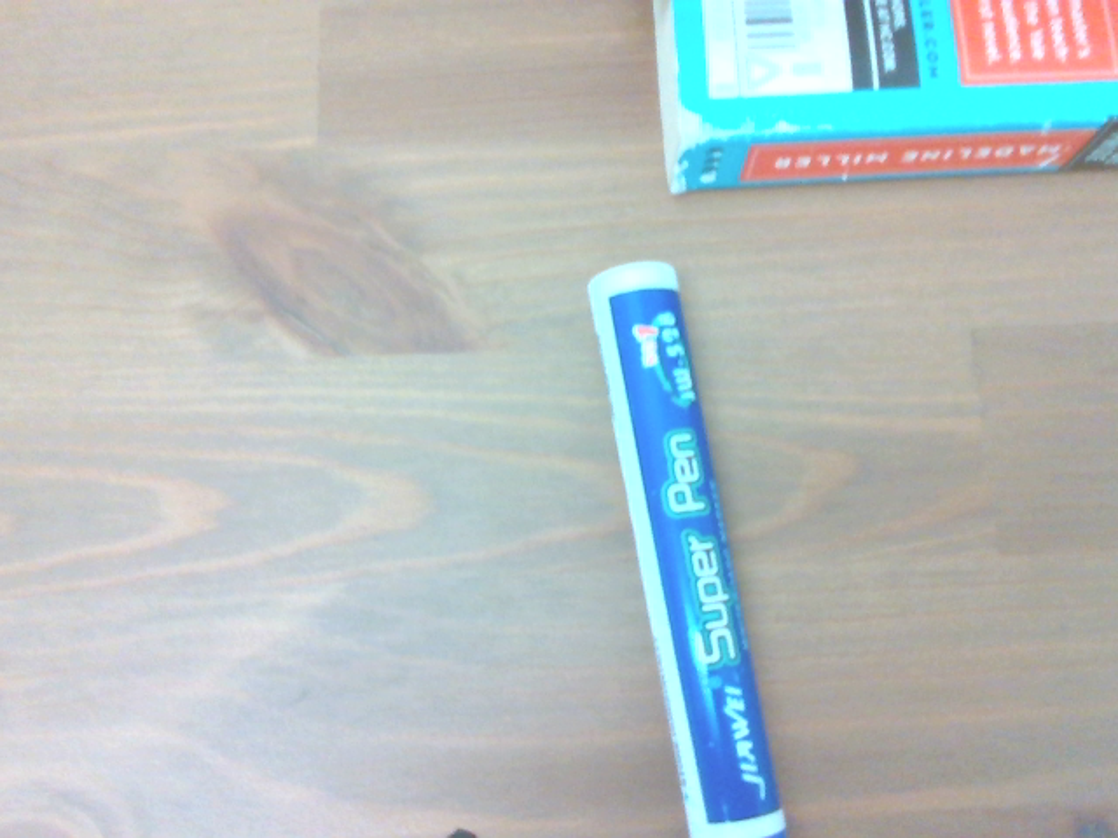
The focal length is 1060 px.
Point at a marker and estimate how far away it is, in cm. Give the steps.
Position in the image: (685, 563)
Endpoints: (637, 563), (728, 545)
Size in pixels = √((728 - 637)² + (563 - 545)²) = 93 px
Real size ≈ 1.7 cm
Distance = focal length · real size / size in pixels = 1060 · 1.7 / 93 = 19.4 cm
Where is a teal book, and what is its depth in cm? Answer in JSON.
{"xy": [874, 89], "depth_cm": 19.3}
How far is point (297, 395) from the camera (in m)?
0.208
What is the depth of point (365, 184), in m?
0.218
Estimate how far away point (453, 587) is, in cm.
20.1
